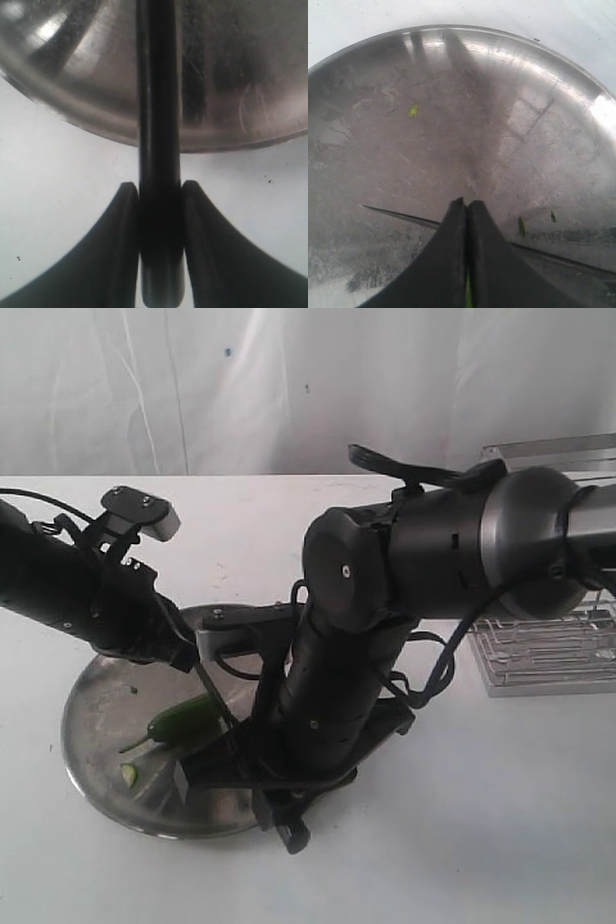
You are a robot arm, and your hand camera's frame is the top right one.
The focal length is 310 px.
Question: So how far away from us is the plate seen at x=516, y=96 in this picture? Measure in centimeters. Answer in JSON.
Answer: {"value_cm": 22.3}

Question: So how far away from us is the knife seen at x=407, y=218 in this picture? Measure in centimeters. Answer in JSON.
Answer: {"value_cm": 18.8}

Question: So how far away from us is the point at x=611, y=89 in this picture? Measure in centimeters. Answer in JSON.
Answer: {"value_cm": 24.6}

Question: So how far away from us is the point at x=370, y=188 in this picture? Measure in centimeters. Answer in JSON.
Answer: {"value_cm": 18.9}

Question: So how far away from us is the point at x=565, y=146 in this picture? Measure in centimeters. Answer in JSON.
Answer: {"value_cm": 22.0}

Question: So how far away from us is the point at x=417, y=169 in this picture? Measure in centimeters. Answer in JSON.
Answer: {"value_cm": 19.7}

